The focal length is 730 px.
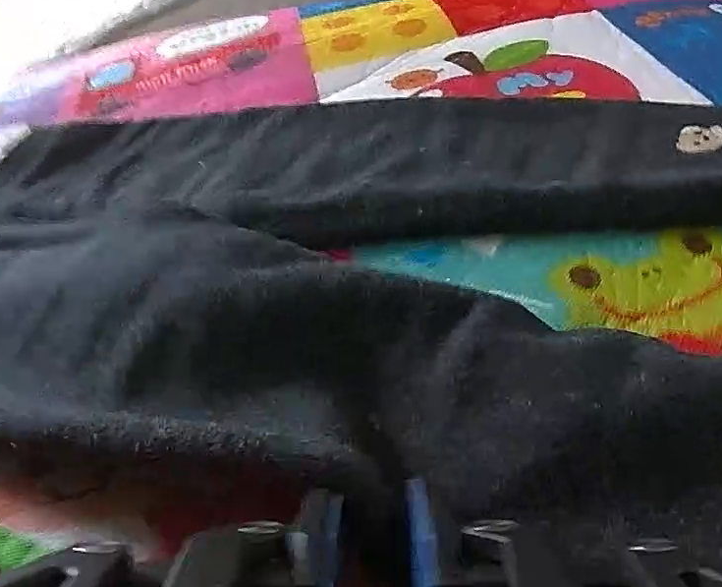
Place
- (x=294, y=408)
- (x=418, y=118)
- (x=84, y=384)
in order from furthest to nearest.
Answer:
(x=418, y=118), (x=84, y=384), (x=294, y=408)

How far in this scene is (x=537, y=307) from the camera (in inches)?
9.23

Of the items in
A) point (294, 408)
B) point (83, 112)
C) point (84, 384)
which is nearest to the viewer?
point (294, 408)

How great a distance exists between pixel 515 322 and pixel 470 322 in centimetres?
1.1

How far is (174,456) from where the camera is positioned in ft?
0.55

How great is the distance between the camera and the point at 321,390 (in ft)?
0.63

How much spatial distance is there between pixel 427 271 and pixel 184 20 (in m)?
0.87

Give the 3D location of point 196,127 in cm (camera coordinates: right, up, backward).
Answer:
(-9.4, 9.5, -40.7)

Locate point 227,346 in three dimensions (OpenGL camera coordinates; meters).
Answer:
(-0.038, -0.015, -0.208)

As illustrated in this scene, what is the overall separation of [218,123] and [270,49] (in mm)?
110

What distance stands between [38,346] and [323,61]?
0.29 meters

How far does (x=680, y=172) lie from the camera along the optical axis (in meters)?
0.26

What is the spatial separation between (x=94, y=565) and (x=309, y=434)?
3.39 inches

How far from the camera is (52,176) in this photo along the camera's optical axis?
396 mm

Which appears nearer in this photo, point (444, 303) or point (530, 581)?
point (530, 581)

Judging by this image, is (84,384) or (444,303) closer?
(444,303)

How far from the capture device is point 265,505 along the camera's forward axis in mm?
162

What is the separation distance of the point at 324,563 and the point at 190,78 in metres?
0.45

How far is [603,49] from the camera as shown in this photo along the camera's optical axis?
1.311 ft

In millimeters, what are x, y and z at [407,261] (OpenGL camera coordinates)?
(17, 12, -272)

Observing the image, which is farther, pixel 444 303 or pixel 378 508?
pixel 444 303

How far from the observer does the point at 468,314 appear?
189 mm

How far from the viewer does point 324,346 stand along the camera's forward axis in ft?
0.66
